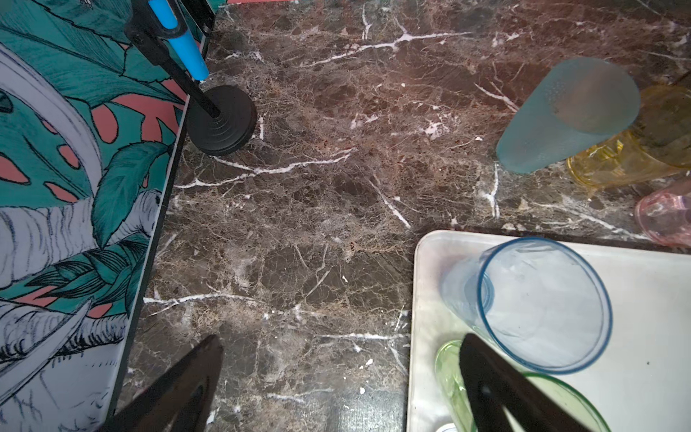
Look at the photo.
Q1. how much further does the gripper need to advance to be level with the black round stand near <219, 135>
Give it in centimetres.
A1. 32 centimetres

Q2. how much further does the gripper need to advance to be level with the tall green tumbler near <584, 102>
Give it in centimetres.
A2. 18 centimetres

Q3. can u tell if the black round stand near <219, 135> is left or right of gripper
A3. left

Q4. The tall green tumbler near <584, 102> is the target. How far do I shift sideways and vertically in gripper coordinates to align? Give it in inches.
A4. 9 inches to the right / 3 inches up

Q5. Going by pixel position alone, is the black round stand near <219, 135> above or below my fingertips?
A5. above

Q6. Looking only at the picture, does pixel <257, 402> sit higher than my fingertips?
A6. no

